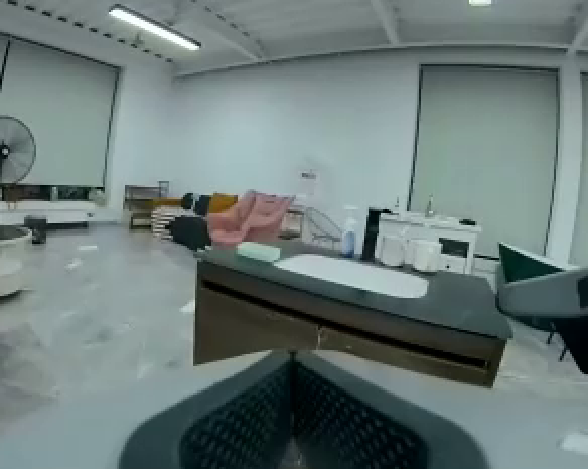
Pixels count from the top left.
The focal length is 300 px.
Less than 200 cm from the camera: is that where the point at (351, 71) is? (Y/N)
N
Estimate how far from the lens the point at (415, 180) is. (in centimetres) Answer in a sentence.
That's 336 cm.
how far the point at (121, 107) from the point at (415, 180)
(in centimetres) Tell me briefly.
About 451 cm.
